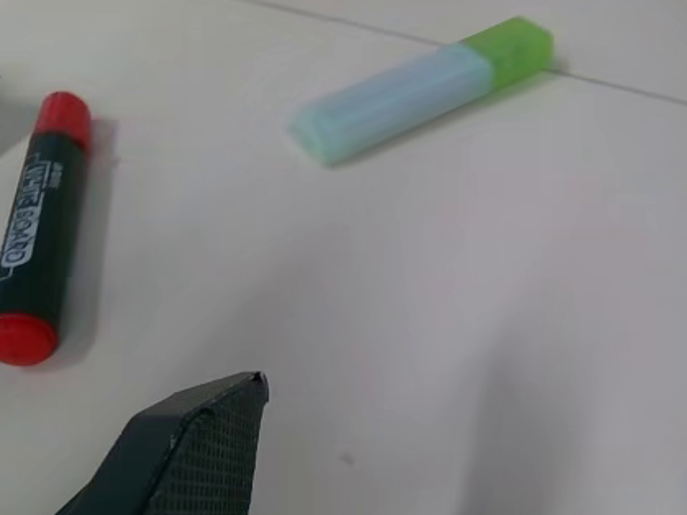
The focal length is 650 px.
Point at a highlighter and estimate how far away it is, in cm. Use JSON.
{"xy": [354, 118], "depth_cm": 22.4}
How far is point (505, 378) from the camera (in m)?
0.165
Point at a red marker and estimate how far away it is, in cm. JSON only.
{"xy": [27, 297], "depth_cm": 16.8}
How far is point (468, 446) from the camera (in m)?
0.153
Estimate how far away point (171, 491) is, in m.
0.066
